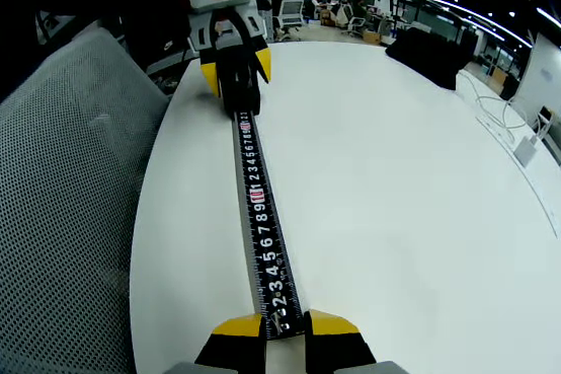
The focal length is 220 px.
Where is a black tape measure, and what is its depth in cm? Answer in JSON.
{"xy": [267, 260], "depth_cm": 13.8}
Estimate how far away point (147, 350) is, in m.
0.11
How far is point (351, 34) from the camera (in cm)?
328.6
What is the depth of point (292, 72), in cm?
32.6
